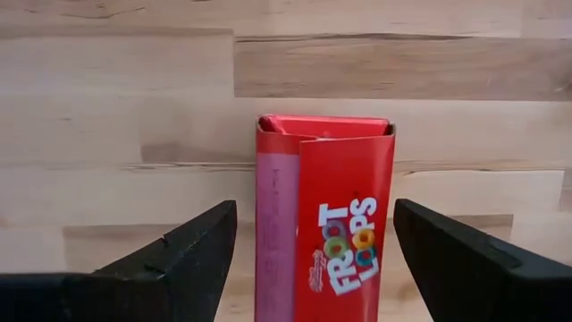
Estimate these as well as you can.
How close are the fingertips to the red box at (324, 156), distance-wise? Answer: 0.038 m
